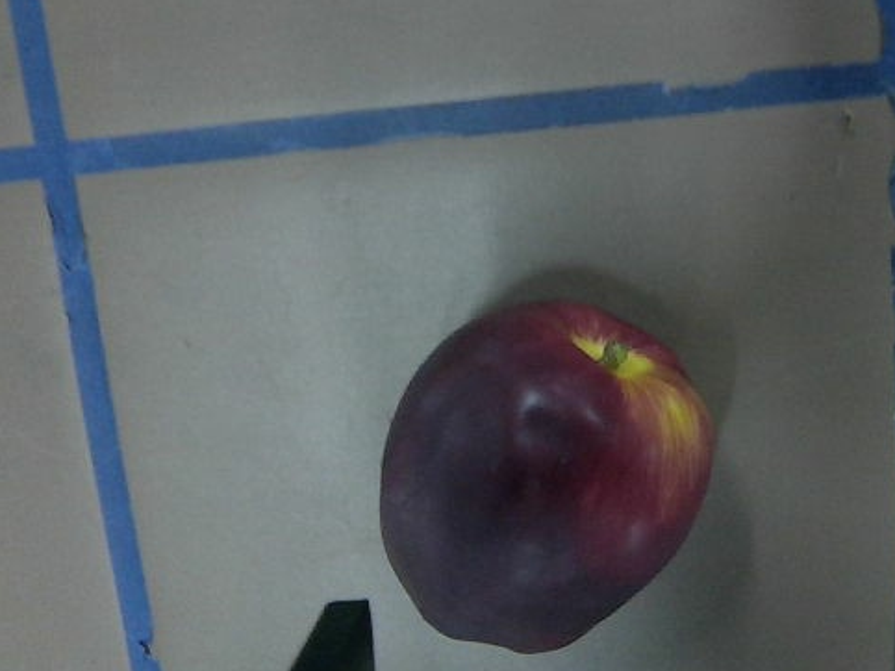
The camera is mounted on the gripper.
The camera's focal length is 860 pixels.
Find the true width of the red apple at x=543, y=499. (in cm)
8.7 centimetres

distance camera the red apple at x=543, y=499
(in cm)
19.0 centimetres

